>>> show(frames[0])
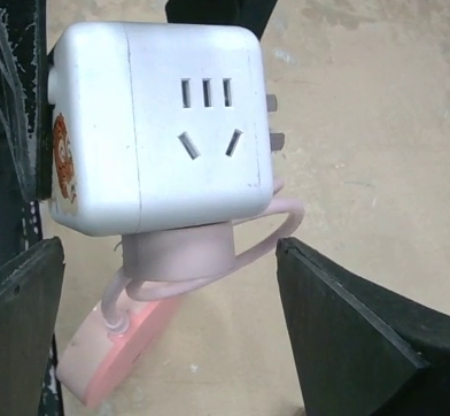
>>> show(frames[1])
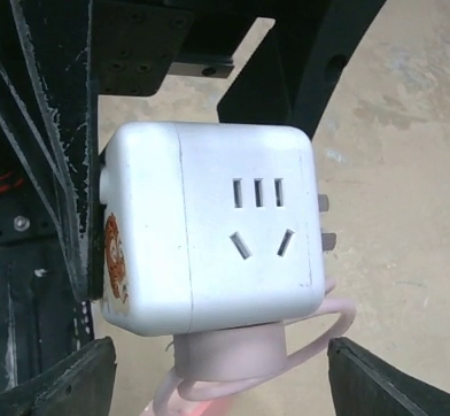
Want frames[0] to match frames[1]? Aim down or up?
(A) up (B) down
A
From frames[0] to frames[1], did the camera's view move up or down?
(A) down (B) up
B
